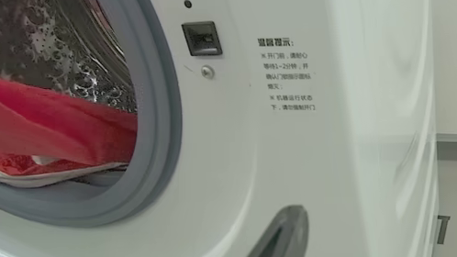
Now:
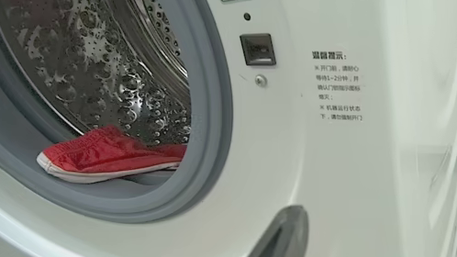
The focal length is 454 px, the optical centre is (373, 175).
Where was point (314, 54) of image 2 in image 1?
[259, 41]
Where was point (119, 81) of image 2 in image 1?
[72, 79]
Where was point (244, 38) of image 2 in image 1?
[186, 26]
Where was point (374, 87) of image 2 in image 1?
[326, 74]
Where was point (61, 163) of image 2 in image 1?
[5, 168]
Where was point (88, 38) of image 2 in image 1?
[36, 34]
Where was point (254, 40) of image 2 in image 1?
[197, 29]
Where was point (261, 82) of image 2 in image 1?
[207, 73]
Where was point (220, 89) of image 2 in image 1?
[165, 82]
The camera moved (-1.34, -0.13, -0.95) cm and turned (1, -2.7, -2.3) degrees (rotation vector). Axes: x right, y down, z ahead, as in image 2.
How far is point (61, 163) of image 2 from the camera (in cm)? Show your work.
Match in image 1: (5, 168)
Lens distortion: too large to triangulate
Depth ≈ 43.2 cm
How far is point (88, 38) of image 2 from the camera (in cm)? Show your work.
Match in image 1: (36, 34)
Lens distortion: too large to triangulate
Depth ≈ 55.9 cm
